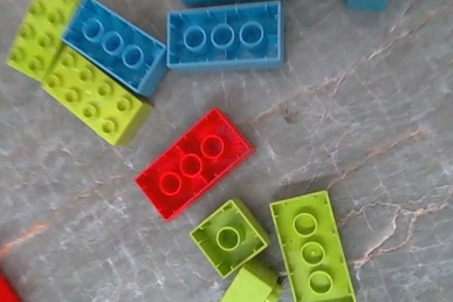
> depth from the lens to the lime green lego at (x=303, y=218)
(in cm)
That's 25.2 centimeters.
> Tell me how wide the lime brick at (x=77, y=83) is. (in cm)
About 3.0 centimeters across.
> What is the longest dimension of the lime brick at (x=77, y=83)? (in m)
It measures roughly 0.067 meters.
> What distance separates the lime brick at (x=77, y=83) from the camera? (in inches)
Its depth is about 11.1 inches.
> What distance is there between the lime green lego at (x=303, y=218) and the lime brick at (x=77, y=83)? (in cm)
My estimate is 15.7 centimeters.
